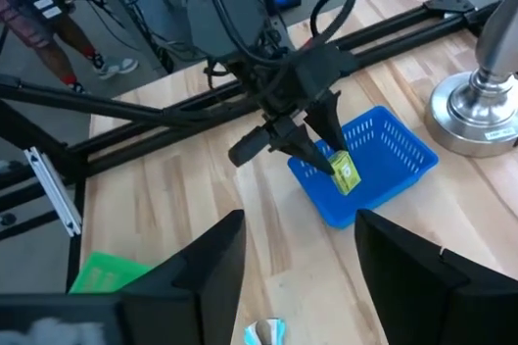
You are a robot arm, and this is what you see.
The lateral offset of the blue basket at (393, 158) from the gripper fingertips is fifteen centimetres right.
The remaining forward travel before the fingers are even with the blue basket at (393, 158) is thirty-three centimetres.
